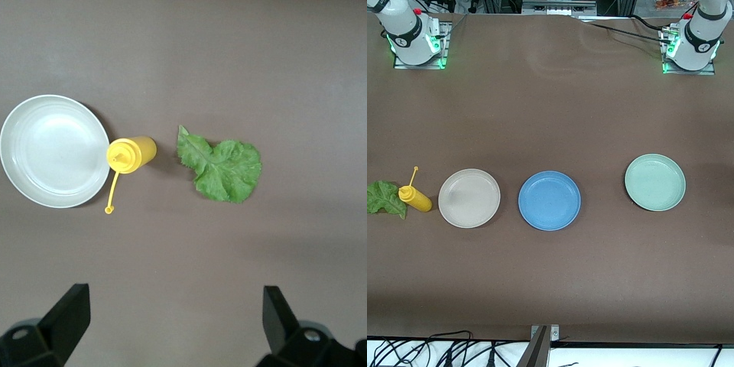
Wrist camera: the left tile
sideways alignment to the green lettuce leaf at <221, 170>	5.5 cm right
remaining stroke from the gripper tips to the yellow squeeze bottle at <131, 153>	23.3 cm
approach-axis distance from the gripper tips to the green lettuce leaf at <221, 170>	36.7 cm
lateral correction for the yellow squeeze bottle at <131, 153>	Left
